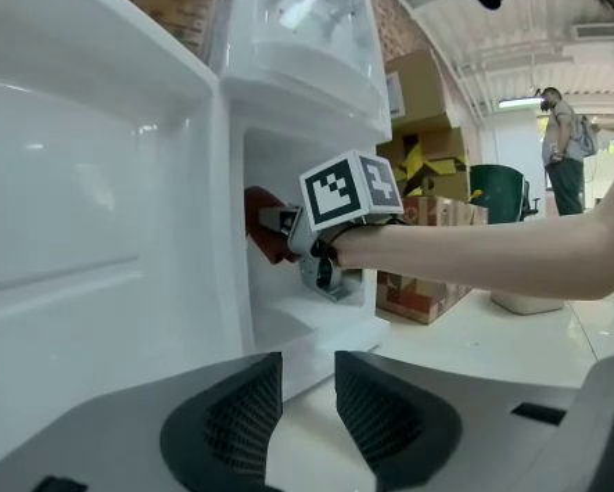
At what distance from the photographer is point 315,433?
0.212 meters

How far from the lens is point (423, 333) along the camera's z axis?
0.424 meters

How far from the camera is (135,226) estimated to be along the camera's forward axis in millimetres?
137

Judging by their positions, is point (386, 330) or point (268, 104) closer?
point (268, 104)

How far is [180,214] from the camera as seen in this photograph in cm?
17.1

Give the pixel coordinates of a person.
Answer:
[562,153]

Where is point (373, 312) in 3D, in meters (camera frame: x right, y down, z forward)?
(0.137, 0.138, 0.408)

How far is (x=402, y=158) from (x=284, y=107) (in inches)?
21.22

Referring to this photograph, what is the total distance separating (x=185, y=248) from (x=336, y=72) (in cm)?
26.4

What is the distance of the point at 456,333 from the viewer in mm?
415

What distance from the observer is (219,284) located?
0.190m

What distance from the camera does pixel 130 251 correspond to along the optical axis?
0.442ft

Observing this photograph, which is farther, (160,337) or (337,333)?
(337,333)

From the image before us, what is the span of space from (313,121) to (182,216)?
206 mm

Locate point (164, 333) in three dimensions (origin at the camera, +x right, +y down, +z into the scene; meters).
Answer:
(-0.129, 0.078, 0.160)

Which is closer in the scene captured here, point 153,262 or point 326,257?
point 153,262

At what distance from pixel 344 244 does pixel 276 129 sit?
166mm

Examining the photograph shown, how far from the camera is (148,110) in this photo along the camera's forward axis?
5.08 inches

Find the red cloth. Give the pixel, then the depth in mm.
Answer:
(265, 226), 291 mm
